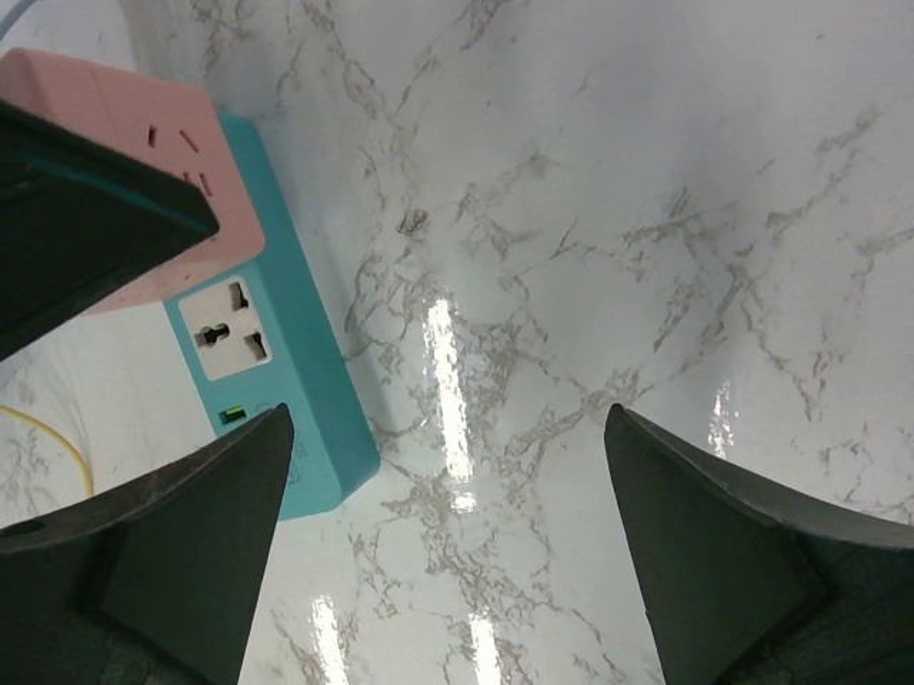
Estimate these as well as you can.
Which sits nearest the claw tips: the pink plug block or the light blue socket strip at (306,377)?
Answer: The light blue socket strip is the nearer one.
